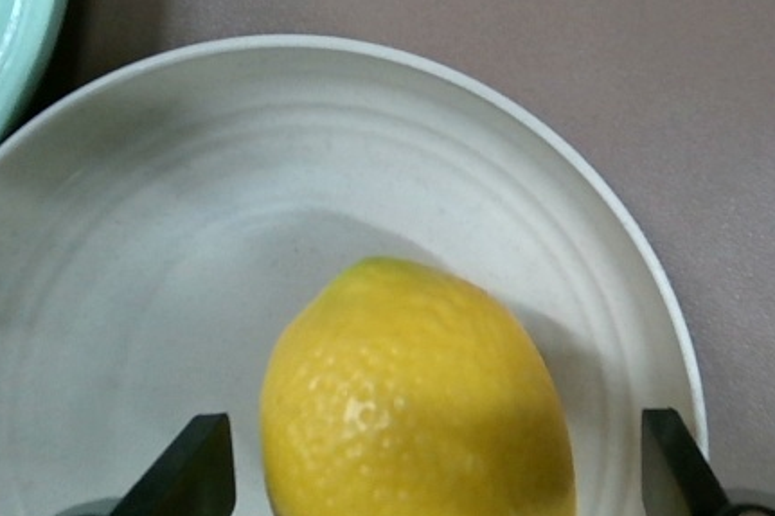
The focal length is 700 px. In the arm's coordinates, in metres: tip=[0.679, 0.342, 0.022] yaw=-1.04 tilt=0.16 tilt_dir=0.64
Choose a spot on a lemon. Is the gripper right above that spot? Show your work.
Lemon: at (418, 450)
Spot straight below the gripper: (438, 421)
Offset right in the picture: about 0.000 m
Offset up in the picture: about 0.008 m (measured in the arm's xy plane; from this camera angle, the point appears below the landing spot)
Picture right, in the arm's axes = (cos(yaw), sin(yaw)) = (cos(-1.04), sin(-1.04)) = (0.506, -0.862)
Picture up, in the arm's axes = (-sin(yaw), cos(yaw)) = (0.862, 0.506)
Move = offset right * picture right + offset up * picture up = 0.000 * (0.506, -0.862) + 0.008 * (0.862, 0.506) = (0.007, 0.004) m
New position = tip + move = (0.679, 0.342) + (0.007, 0.004) = (0.686, 0.346) m
Distance to move = sqrt(0.007^2 + 0.004^2) = 0.008 m
Lined up (within 0.02 m)? 0.008 < 0.02, so yes
